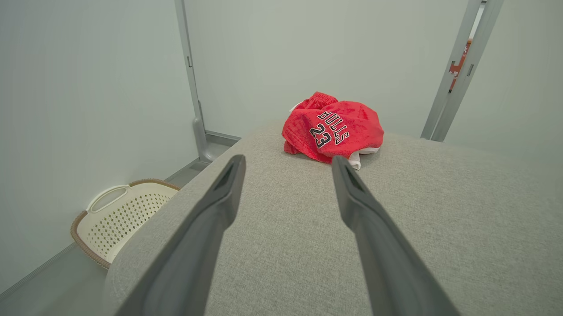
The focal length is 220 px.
From where this photo was taken, how far away is the basket at x=120, y=216? 25.2 in
From where this photo was taken, how far away is the spot at x=284, y=202? 12.1 in
From where this photo was taken, how far away is the garment at x=333, y=129? 14.4 in
